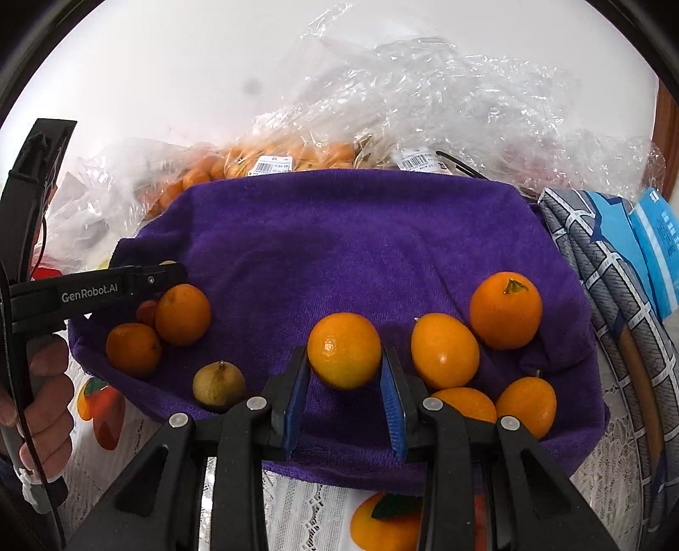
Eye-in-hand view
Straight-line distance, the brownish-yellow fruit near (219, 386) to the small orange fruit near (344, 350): 2.5 inches.
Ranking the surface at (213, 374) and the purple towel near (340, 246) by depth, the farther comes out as the purple towel near (340, 246).
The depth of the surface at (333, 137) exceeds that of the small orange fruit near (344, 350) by 6.1 inches.
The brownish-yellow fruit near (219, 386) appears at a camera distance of 4.3 inches.
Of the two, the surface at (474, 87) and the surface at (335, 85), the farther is the surface at (335, 85).
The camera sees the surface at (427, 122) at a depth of 9.2 inches.
